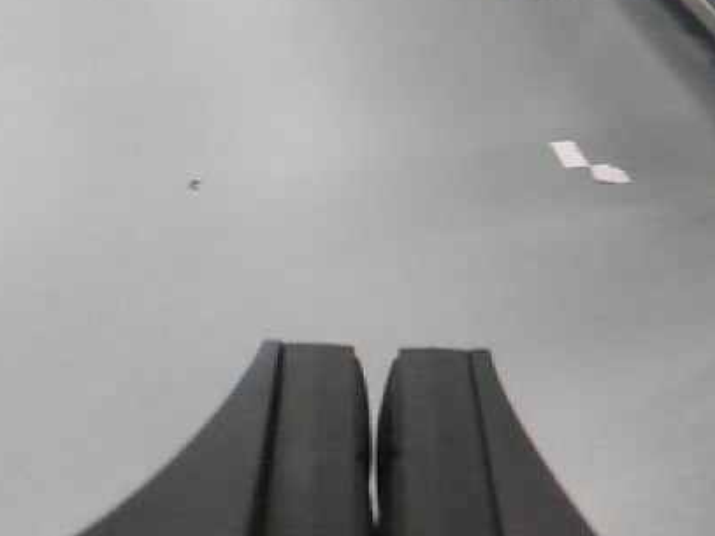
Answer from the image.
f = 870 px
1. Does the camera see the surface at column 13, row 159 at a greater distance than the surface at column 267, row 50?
no
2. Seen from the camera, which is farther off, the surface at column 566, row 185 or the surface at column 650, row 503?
surface at column 566, row 185
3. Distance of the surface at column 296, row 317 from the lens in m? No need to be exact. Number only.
1.3
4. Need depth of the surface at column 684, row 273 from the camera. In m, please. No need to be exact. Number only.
1.5
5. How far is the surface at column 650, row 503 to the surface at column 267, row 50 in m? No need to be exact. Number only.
1.0
